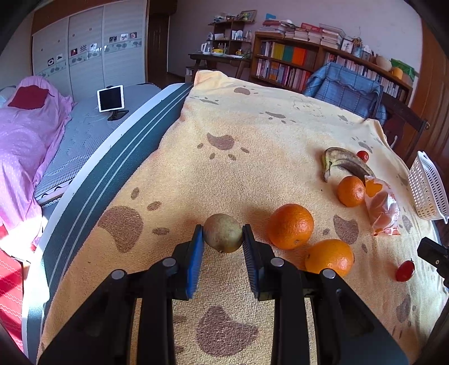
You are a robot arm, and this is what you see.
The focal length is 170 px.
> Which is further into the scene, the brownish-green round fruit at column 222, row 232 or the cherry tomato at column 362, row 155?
cherry tomato
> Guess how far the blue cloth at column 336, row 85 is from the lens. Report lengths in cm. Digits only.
87.3
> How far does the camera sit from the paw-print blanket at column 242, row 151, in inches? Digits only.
9.0
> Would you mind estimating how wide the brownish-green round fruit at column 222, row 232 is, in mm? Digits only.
26
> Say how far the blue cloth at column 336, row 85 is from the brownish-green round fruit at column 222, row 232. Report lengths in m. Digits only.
1.327
